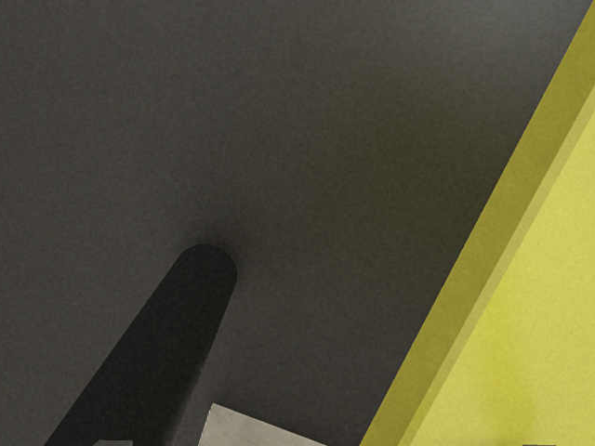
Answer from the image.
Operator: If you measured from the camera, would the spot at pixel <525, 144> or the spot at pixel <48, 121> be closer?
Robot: the spot at pixel <525, 144>
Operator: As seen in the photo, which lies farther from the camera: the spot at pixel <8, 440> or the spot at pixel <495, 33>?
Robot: the spot at pixel <8, 440>
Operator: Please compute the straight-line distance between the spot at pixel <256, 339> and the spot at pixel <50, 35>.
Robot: 19.4 in
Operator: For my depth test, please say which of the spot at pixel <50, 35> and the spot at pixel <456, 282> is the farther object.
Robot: the spot at pixel <50, 35>
